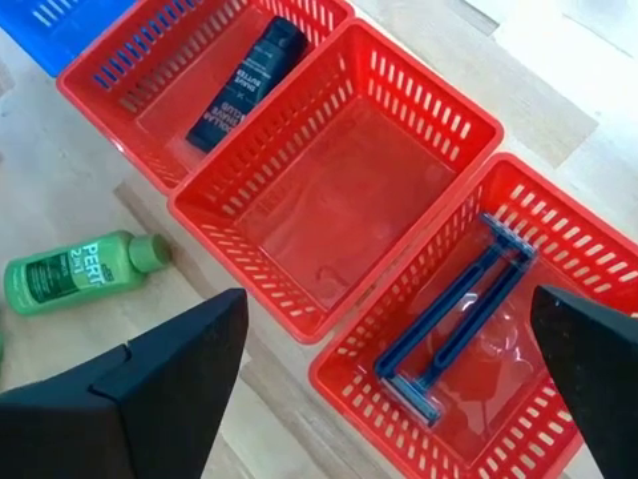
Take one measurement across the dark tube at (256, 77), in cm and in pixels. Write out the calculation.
Physical size ≈ 10.4 cm
Endpoints: (203, 151), (295, 26)
Size in the image = √((295 - 203)² + (151 - 26)²) = 155 px
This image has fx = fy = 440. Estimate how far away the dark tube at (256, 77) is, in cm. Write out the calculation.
Distance from the camera = focal length · physical size / size in the image = 440 · 10.4 / 155 = 29.5 cm
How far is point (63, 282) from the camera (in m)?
0.266
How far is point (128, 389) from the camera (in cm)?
6.0
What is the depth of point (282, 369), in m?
0.265
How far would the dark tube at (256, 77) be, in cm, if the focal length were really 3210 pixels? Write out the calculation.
Distance from the camera = focal length · physical size / size in the image = 3210 · 10.4 / 155 = 215.4 cm
